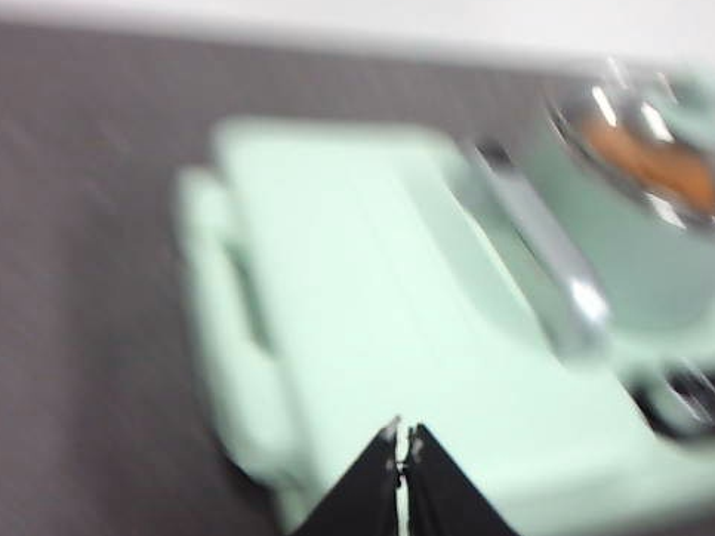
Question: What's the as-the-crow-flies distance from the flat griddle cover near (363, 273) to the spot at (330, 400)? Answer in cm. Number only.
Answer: 8

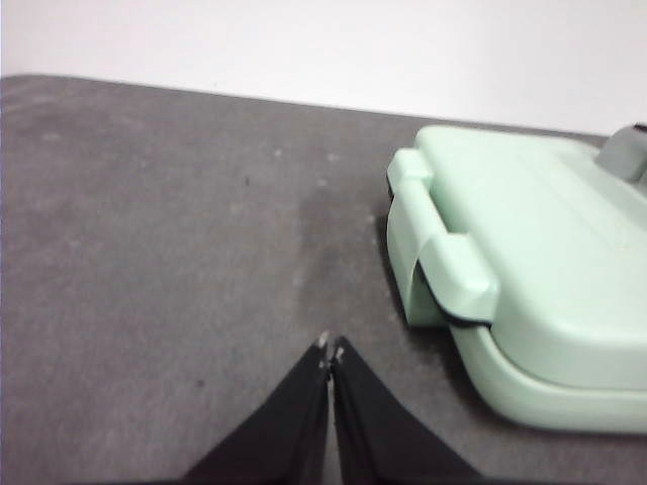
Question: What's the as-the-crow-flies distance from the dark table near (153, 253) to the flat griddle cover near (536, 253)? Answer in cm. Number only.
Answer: 26

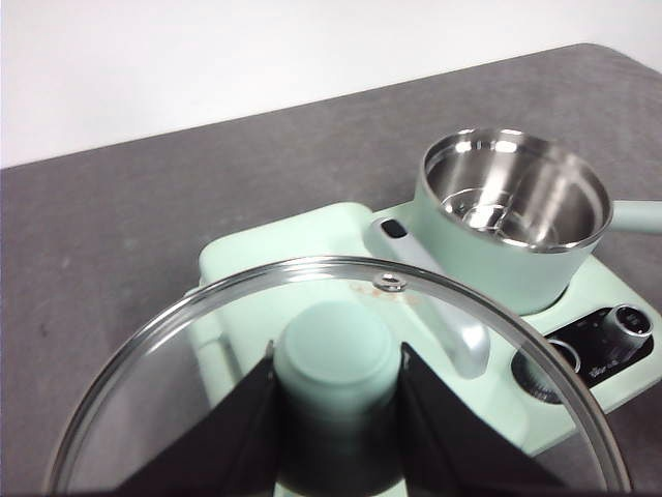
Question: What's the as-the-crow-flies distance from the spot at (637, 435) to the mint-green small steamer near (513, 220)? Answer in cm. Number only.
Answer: 21

